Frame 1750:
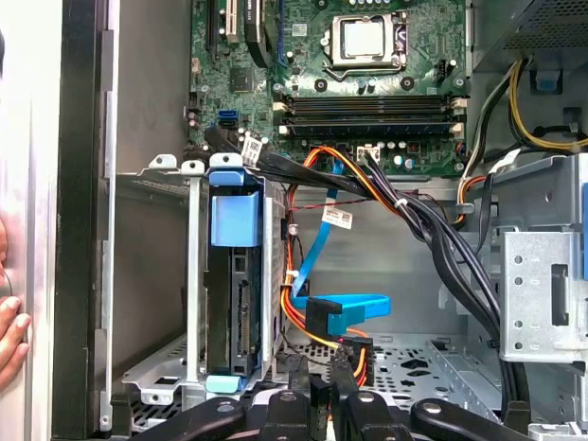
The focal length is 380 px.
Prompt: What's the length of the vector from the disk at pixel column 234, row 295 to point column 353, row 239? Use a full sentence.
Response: In the real scene, the disk at pixel column 234, row 295 and point column 353, row 239 are separated by 17.2cm, point to point.

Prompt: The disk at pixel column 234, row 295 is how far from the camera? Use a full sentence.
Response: Looking through the camera, the disk at pixel column 234, row 295 is about 19.6cm away.

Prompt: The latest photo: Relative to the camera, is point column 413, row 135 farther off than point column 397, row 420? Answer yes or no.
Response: yes

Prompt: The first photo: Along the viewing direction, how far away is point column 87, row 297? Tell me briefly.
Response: The camera depth at point column 87, row 297 is 18.2cm.

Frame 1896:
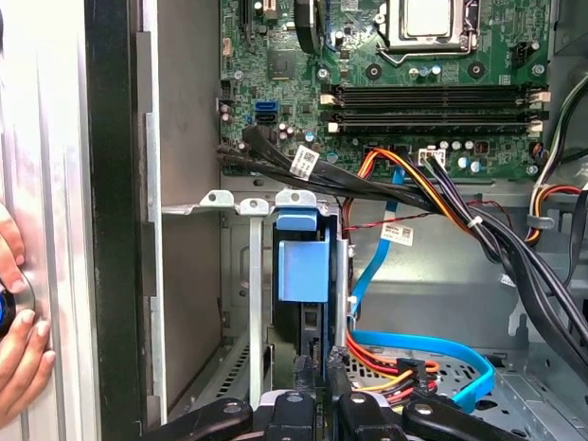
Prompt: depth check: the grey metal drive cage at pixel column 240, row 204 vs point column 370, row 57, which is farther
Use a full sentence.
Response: Of the grey metal drive cage at pixel column 240, row 204 and point column 370, row 57, the more distant from the viewpoint is point column 370, row 57.

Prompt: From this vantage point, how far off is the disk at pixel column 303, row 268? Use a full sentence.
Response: Looking through the camera, the disk at pixel column 303, row 268 is about 16.0cm away.

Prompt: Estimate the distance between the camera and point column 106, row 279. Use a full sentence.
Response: Along the camera's viewing axis, point column 106, row 279 is 15.3cm out.

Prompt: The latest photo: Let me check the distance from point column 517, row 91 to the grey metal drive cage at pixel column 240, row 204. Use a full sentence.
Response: Going straight from point column 517, row 91 to the grey metal drive cage at pixel column 240, row 204 covers 22.9cm.

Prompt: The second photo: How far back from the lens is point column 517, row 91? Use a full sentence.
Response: The picture puts point column 517, row 91 at a depth of 26.7cm.

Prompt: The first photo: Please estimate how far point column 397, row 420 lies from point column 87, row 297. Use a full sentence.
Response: Point column 87, row 297 lies at a distance from point column 397, row 420 of about 15.2cm.

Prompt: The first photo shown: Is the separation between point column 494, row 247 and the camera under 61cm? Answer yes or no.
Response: yes

